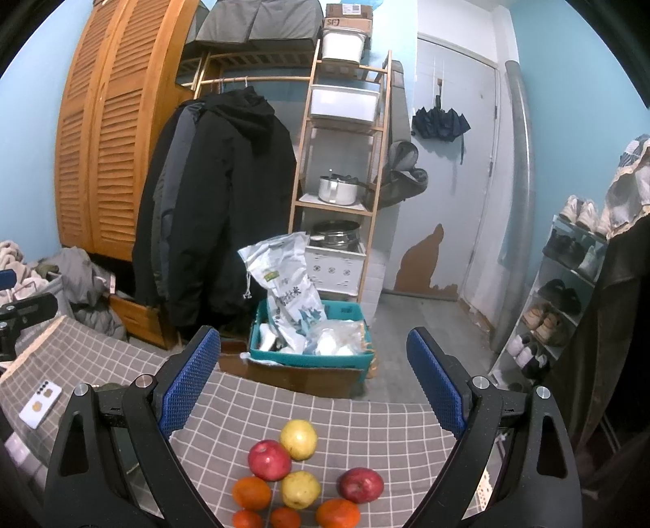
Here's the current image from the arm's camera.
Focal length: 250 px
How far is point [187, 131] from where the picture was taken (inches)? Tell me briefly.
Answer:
The camera is separated from point [187, 131] by 24.9 in.
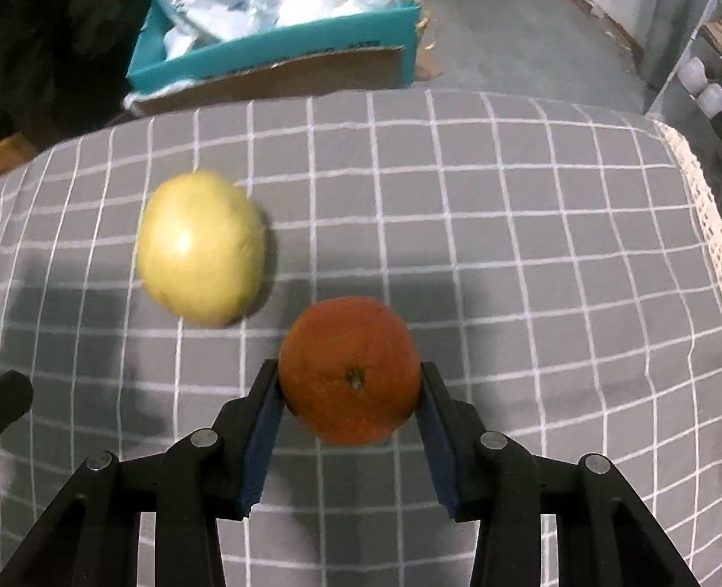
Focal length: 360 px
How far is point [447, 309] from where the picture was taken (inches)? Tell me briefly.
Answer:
The camera is separated from point [447, 309] by 7.8 in.
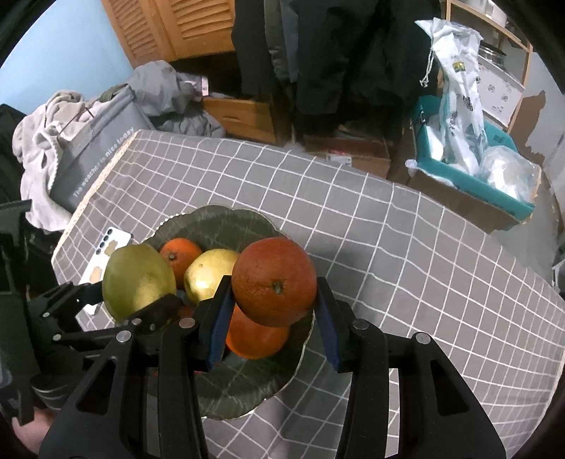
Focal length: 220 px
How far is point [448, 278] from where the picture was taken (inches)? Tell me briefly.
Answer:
The camera is separated from point [448, 278] by 8.0 in.
